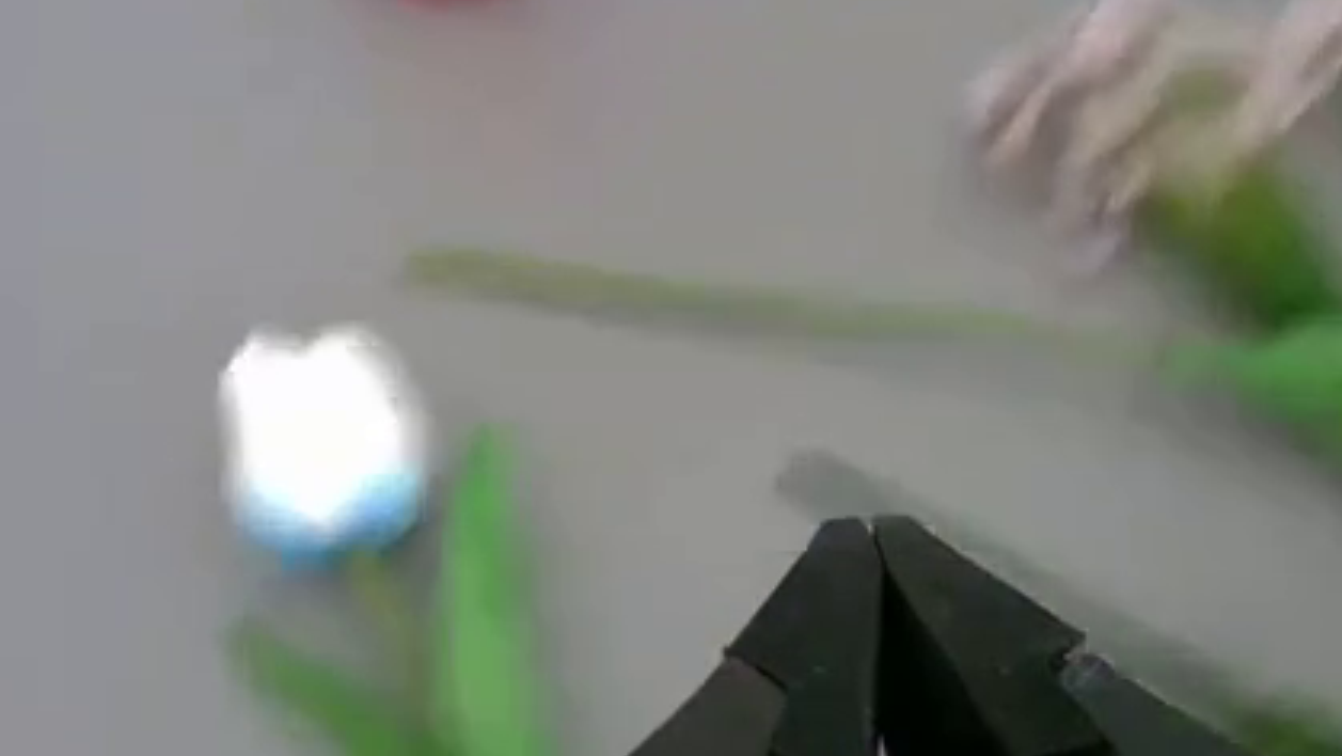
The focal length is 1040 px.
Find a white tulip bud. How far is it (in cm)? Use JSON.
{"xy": [325, 437], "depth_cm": 20.1}
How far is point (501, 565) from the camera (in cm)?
20.8
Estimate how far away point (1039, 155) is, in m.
0.33
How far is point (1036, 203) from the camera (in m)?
0.32
